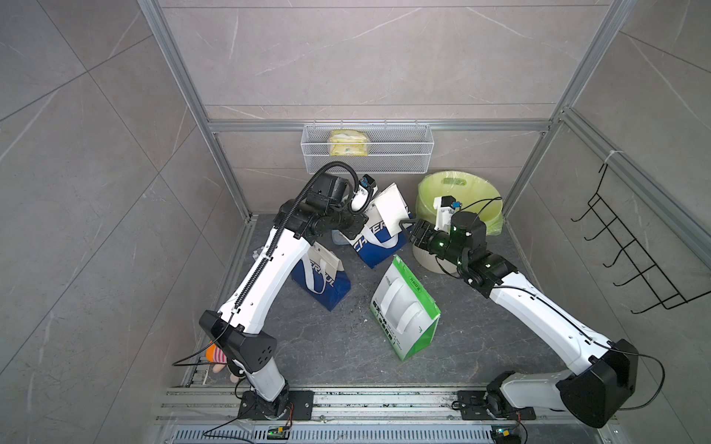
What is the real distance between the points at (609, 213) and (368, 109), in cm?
76.5
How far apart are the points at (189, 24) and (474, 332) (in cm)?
124.2
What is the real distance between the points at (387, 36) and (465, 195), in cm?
55.6
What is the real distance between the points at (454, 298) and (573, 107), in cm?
73.5
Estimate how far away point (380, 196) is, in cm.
70.5
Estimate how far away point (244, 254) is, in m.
1.095
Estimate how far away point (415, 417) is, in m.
0.741
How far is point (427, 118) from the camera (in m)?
0.930
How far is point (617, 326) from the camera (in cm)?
72.5
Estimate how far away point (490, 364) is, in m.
0.826
